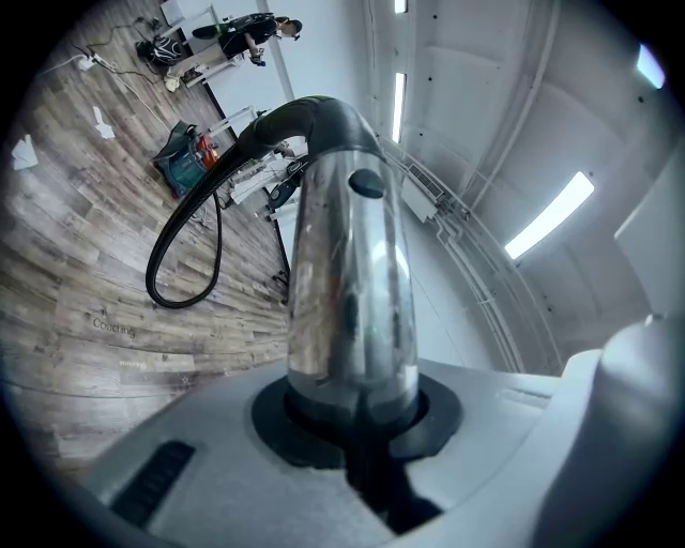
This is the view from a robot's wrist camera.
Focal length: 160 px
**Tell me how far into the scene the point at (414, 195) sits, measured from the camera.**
2.81m.

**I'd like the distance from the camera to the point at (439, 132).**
2.03m.

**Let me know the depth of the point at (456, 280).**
2.64m.

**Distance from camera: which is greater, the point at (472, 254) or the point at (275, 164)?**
The point at (472, 254).

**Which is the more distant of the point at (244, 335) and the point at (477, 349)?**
The point at (477, 349).

